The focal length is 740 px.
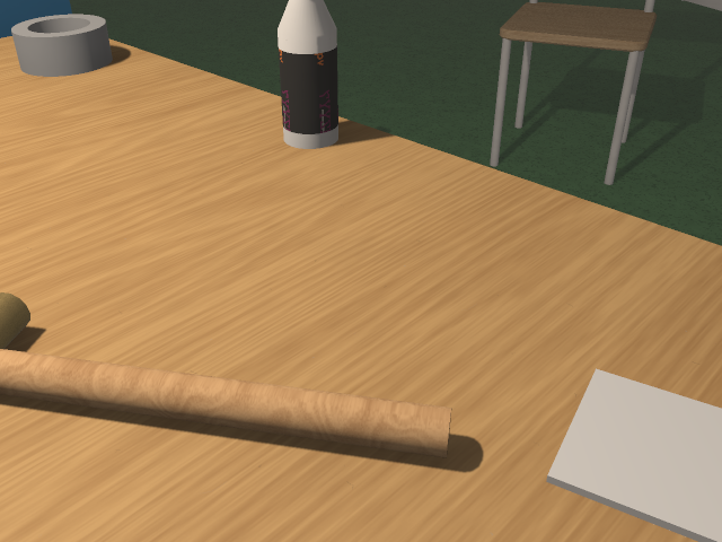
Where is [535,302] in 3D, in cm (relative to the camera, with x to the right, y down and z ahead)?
(11.5, 2.0, 49.0)

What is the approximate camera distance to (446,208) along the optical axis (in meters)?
0.602

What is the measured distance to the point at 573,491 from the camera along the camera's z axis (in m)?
0.355

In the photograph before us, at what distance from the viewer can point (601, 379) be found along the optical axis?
418 millimetres

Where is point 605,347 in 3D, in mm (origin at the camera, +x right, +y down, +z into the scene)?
(147, 46, 450)

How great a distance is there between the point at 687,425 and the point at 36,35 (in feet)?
2.728

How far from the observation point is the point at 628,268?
0.525 m

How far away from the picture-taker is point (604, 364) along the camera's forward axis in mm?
436

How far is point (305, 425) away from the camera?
0.369 m

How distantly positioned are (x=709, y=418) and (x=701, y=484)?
0.050 m

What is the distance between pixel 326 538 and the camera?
332 mm

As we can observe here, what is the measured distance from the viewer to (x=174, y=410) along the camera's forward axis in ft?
1.249

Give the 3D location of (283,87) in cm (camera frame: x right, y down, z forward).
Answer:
(-7.2, -17.1, 68.6)

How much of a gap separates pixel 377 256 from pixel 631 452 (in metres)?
0.230

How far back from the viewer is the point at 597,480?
1.169ft

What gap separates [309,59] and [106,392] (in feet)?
1.261
